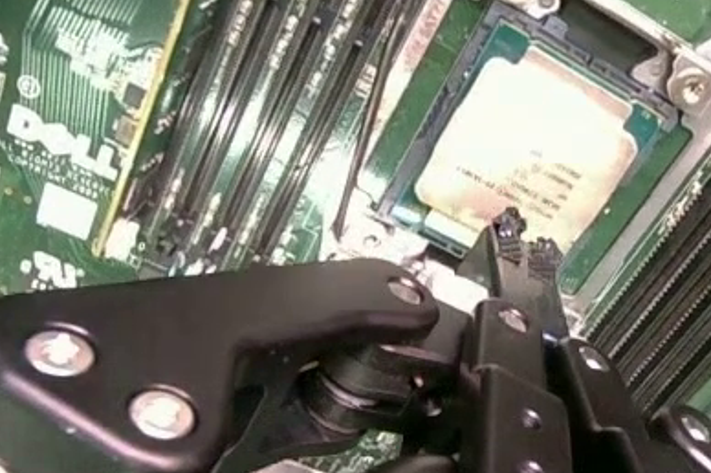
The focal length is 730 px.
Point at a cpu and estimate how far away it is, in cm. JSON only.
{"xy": [532, 145], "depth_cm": 16.8}
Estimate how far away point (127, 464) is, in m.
0.065
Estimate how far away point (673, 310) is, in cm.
19.8
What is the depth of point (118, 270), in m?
0.194
